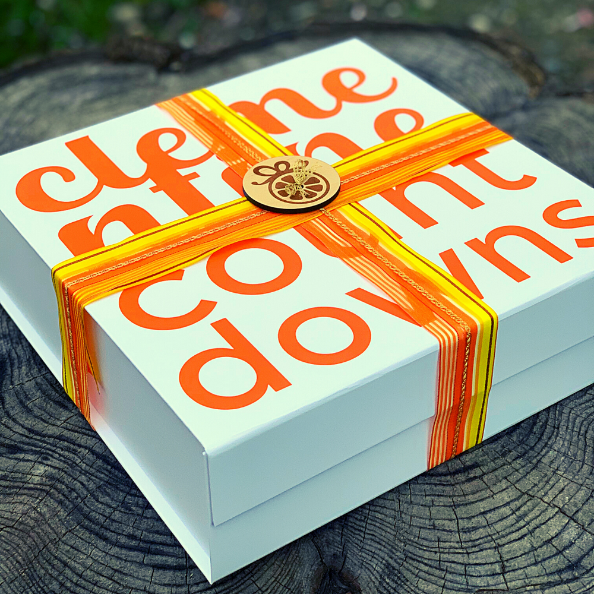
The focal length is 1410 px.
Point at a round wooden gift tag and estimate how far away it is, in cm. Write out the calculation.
Position in the image: (291, 185)
Edges: (243, 185), (340, 183)
Span in the image = √((340 − 243)² + (185 − 183)²) = 97 px
True span ≈ 5.4 cm
Distance from the camera = focal length × true span ÷ span in the image = 1410 × 5.4 ÷ 97 = 78.5 cm
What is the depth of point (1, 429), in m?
0.794
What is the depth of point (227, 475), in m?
0.677
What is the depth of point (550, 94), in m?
1.013
